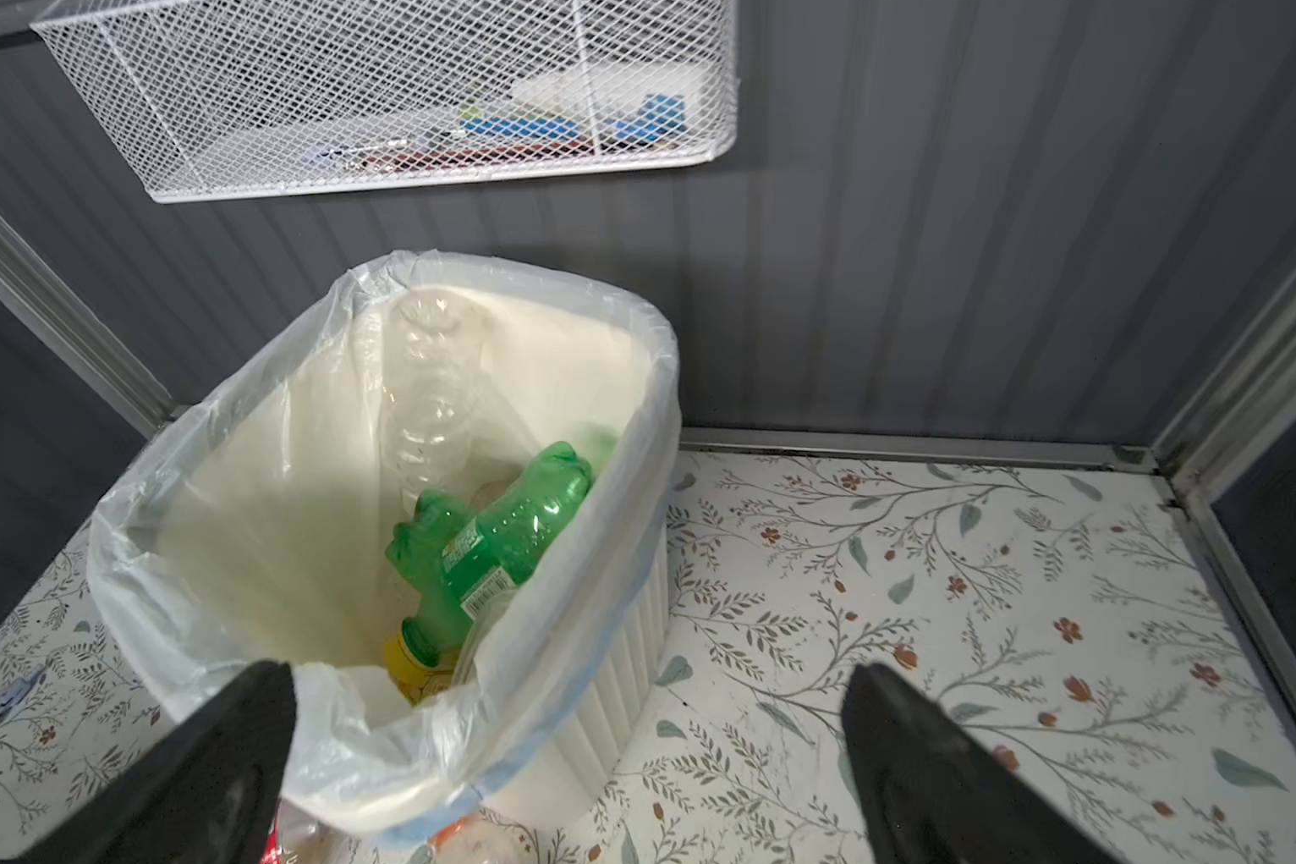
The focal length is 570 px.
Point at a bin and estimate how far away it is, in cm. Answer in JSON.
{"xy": [236, 564], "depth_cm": 32.3}
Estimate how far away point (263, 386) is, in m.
0.336
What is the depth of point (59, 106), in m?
0.518
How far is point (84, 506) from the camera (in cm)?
76.4
